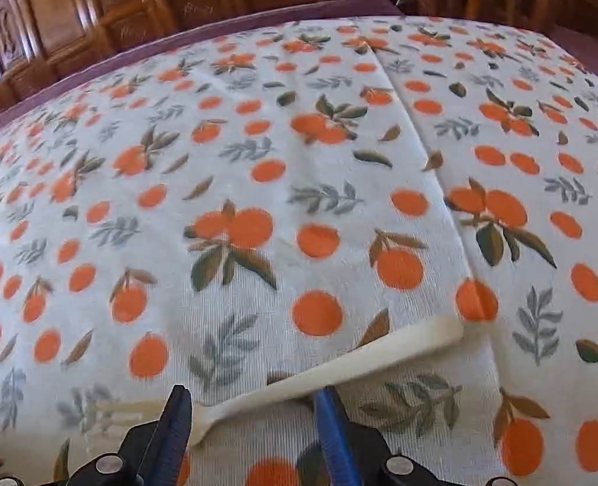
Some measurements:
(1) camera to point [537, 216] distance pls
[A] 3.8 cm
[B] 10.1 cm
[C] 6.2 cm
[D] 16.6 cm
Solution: D
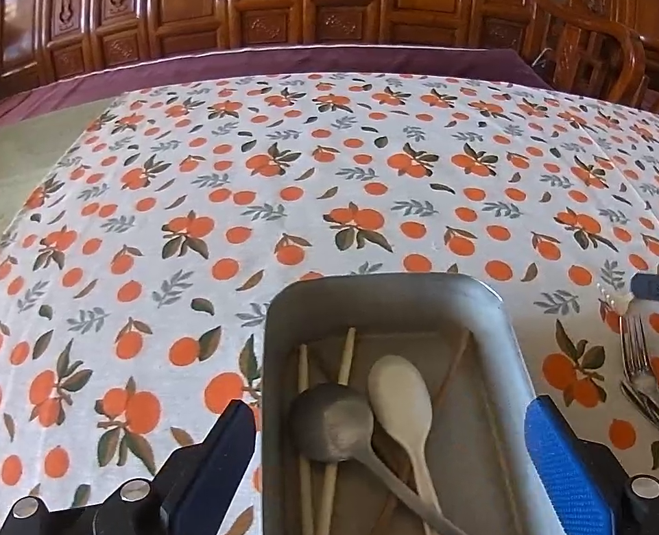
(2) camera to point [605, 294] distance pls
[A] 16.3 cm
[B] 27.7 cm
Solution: B
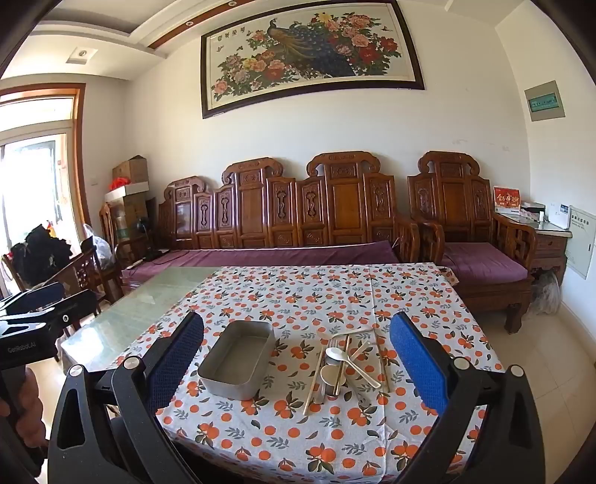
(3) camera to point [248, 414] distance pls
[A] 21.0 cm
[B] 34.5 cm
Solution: B
